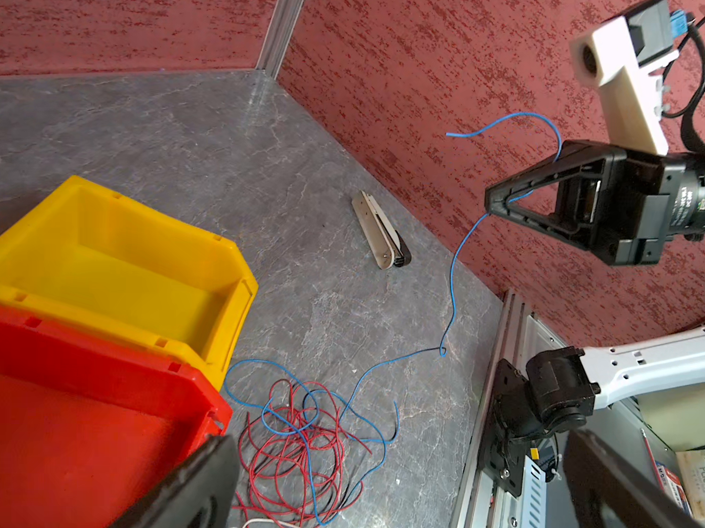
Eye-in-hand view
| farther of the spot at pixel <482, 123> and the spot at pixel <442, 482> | the spot at pixel <482, 123> |
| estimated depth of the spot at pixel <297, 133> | 69.7 centimetres |
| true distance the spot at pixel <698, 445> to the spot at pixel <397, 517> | 77.6 centimetres |
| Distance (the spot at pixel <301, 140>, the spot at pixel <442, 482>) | 58.9 centimetres |
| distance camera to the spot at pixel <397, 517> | 36.9 centimetres |
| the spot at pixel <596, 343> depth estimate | 71.1 centimetres |
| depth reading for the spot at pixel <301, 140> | 69.3 centimetres |
